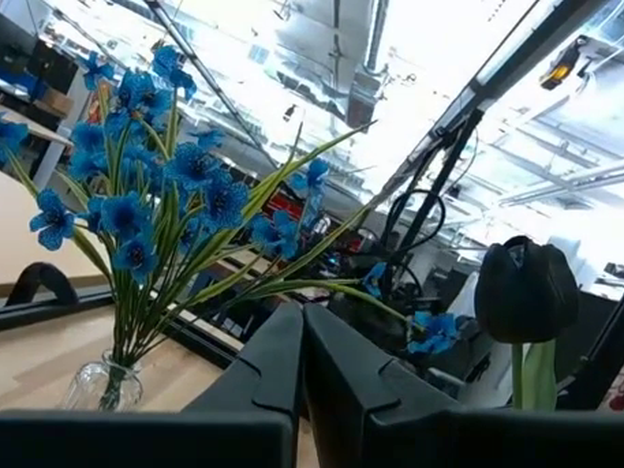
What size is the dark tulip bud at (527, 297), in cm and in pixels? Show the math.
Actual span: about 4.5 cm
Edge pixels: (527, 238), (527, 341)
Span in the image = 341 - 238 = 103 px
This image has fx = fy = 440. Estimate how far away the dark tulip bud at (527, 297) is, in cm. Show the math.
Distance = focal length * actual span / span in the image = 440 * 4.5 / 103 = 19.2 cm
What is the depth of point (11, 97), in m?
3.81
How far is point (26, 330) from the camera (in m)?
0.55
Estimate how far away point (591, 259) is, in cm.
397.5
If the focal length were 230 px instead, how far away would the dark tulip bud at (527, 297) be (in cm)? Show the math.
Distance = focal length * actual span / span in the image = 230 * 4.5 / 103 = 10.0 cm
